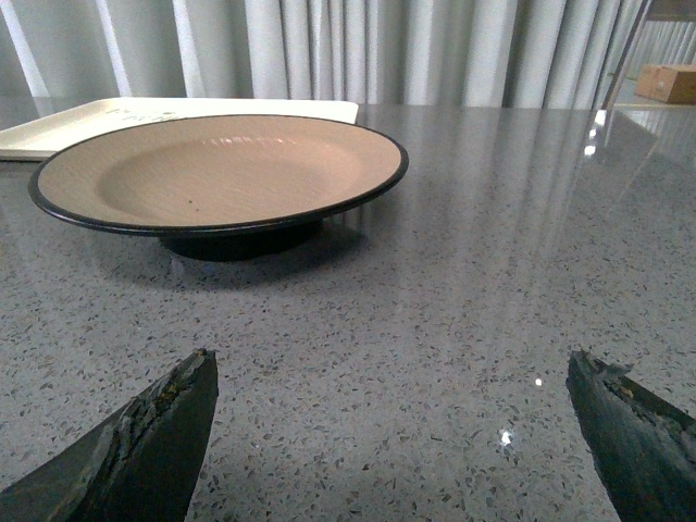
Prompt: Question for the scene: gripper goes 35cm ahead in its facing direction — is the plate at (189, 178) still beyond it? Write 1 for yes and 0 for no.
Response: 0

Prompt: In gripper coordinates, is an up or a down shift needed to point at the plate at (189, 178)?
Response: down

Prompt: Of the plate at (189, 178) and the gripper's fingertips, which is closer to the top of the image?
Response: the plate at (189, 178)

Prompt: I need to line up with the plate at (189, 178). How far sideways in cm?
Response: left 13cm

